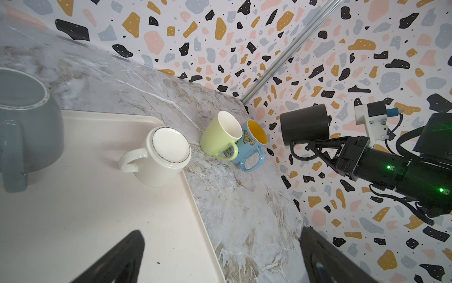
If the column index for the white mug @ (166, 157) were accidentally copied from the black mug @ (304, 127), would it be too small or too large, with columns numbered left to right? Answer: Too large.
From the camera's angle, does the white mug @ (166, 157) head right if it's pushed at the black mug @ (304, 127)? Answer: Yes.
